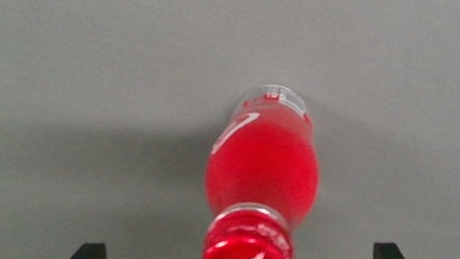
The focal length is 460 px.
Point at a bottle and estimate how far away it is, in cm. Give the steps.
Pixel: (262, 171)
Opposite edges: (207, 196), (313, 201)
Apparent size = √((313 − 207)² + (201 − 196)²) = 106 px
Physical size ≈ 4.2 cm
Distance = focal length × physical size ÷ apparent size = 460 × 4.2 ÷ 106 = 18.2 cm
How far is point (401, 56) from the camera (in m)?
0.298
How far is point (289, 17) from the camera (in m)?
0.296
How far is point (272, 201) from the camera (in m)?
0.152
